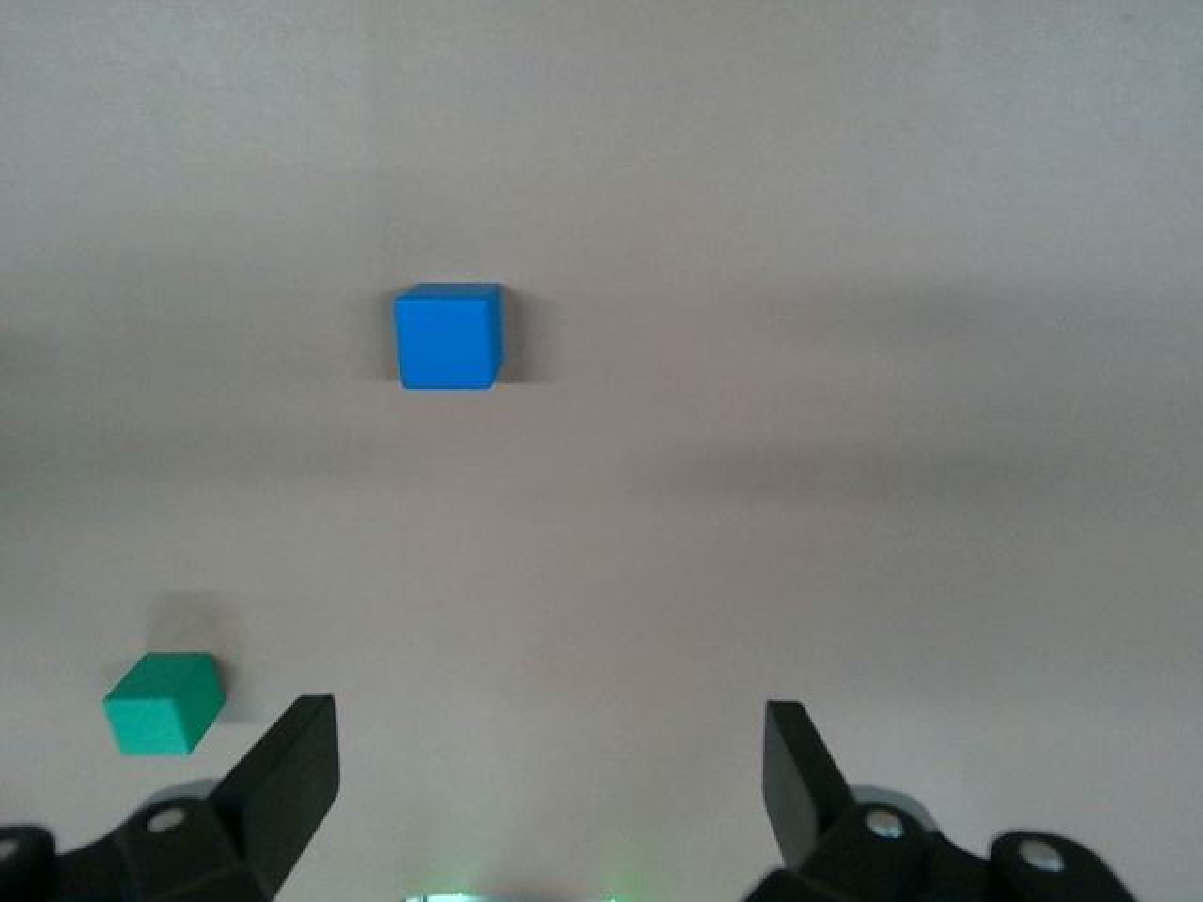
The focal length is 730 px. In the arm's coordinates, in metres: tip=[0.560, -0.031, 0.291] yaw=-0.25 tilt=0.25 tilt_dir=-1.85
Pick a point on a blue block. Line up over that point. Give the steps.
Blue block: pixel (448, 320)
Spot straight below the gripper: (587, 376)
Error right in the image ≈ -0.070 m
Error up in the image ≈ 0.043 m
Image right, in the arm's axes = (cos(yaw), sin(yaw)) = (cos(-0.25), sin(-0.25)) = (0.969, -0.247)
Image up, in the arm's axes = (-sin(yaw), cos(yaw)) = (0.247, 0.969)
Move = error right × image right + error up × image up = -0.070 × (0.969, -0.247) + 0.043 × (0.247, 0.969) = (-0.057, 0.059) m
New position = tip + move = (0.560, -0.031) + (-0.057, 0.059) = (0.503, 0.028) m
Length of the move = √((-0.057)² + 0.059²) = 0.082 m
Lined up to begin with (within 0.02 m)? 0.082 ≥ 0.02, so no
